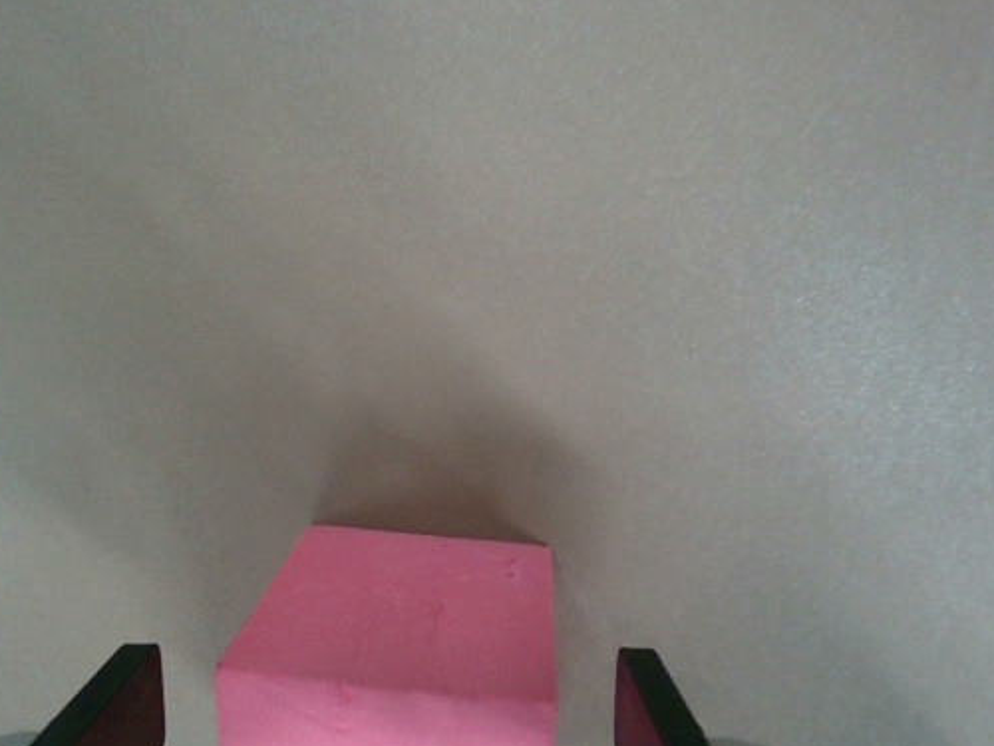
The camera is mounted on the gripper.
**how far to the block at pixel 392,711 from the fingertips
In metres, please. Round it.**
0.04

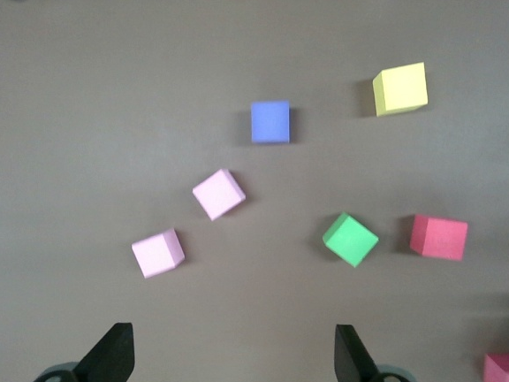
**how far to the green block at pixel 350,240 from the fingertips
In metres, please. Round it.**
0.43

